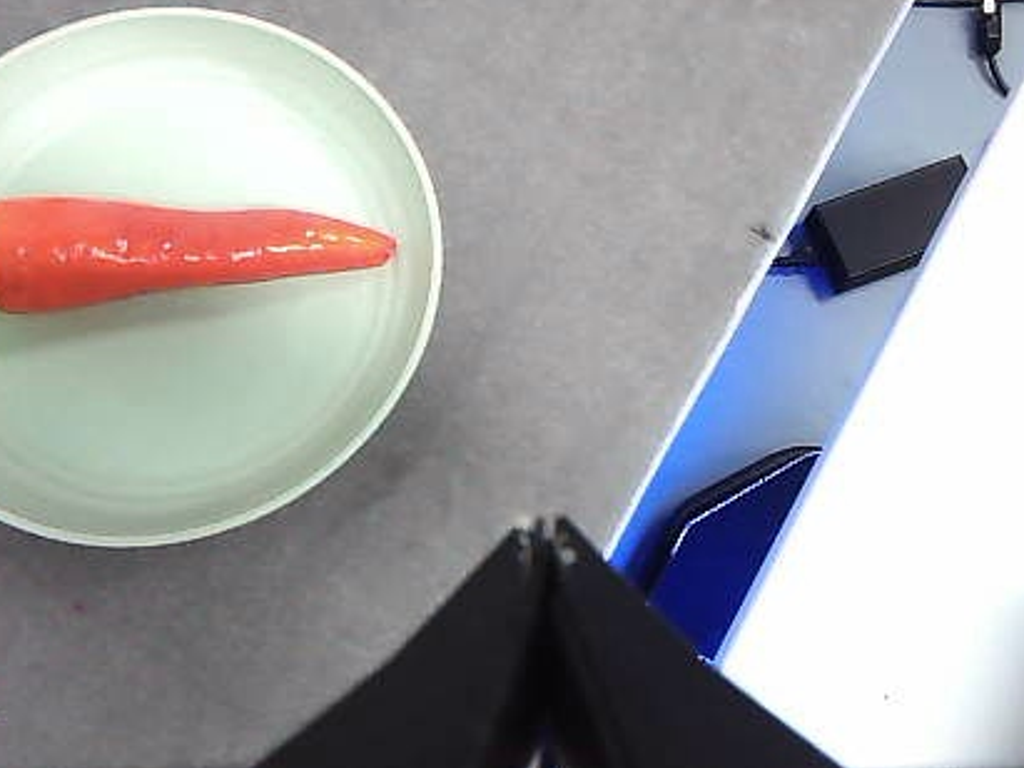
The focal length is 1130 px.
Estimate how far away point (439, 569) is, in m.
0.392
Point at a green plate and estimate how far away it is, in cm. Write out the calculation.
Pixel: (153, 420)
Edge pixels: (143, 545), (177, 8)
Apparent size = sqrt((177 - 143)^2 + (545 - 8)^2) = 538 px
Actual size ≈ 19.8 cm
Distance from the camera = focal length * actual size / apparent size = 1130 * 19.8 / 538 = 41.6 cm
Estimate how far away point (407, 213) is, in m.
0.417
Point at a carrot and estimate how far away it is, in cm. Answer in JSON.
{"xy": [31, 253], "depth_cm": 37.7}
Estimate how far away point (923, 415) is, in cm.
40.9
